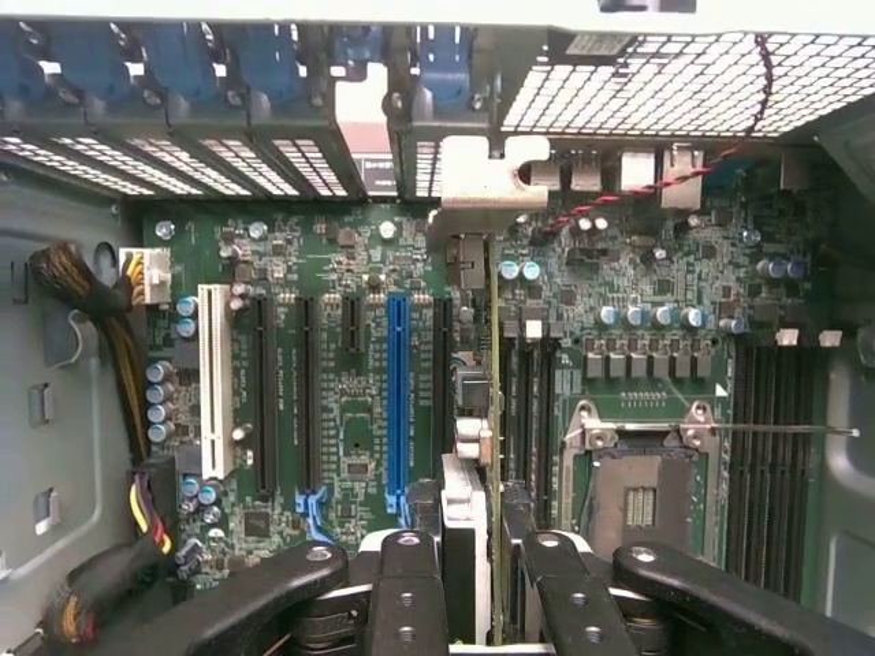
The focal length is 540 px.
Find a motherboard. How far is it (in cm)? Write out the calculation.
Position in the image: (317, 349)
Endpoints: (148, 396), (731, 379)
Size in the image = sqrt((731 - 148)^2 + (396 - 379)^2) = 583 px
Actual size: about 27.1 cm
Depth = focal length * actual size / size in the image = 540 * 27.1 / 583 = 25.1 cm
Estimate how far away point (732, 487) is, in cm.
25.8
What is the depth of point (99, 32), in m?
0.117
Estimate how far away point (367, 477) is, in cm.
25.2
